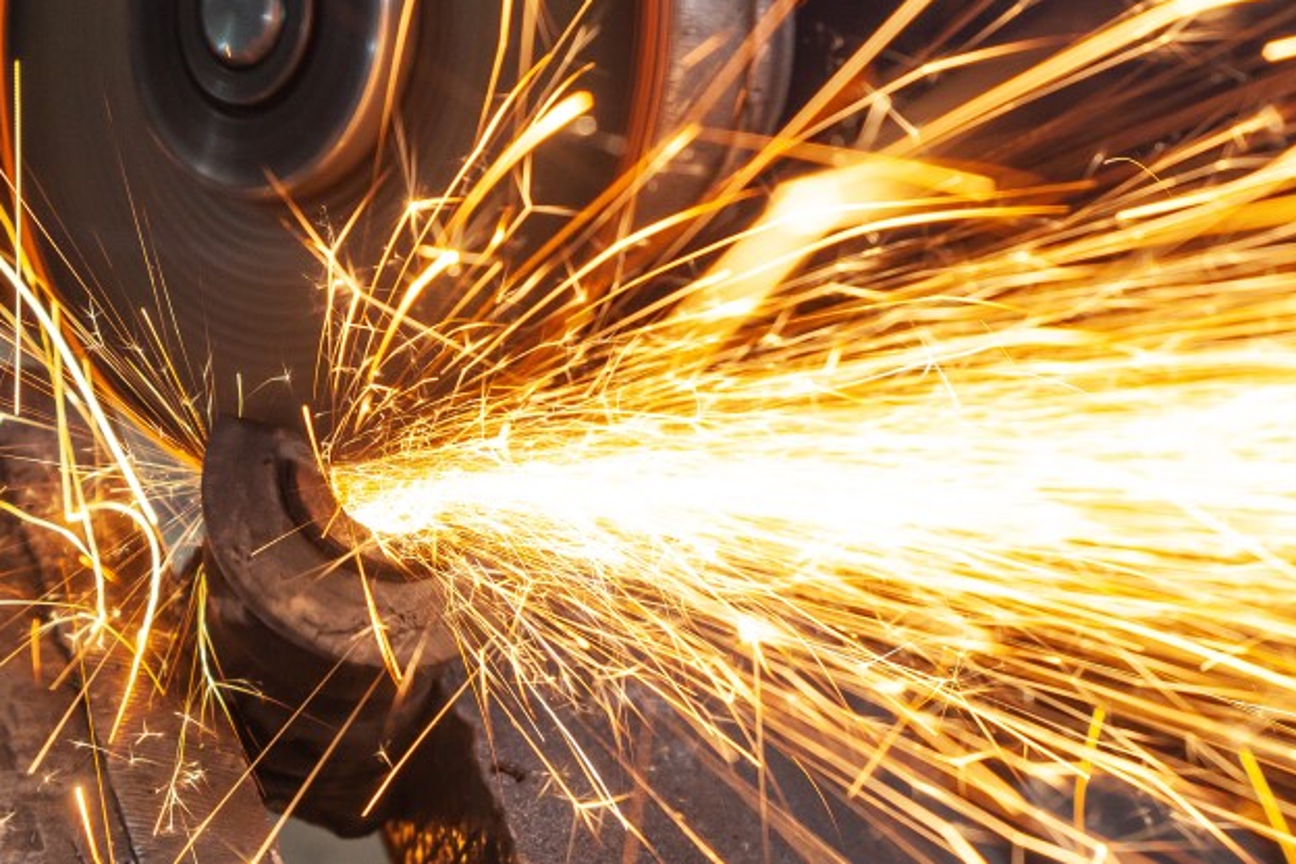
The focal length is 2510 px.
Looking at the rusty metal piece located at <314, 630>, how wide is it? Answer in centimeters. Answer in JSON. -> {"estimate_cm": 3.2}
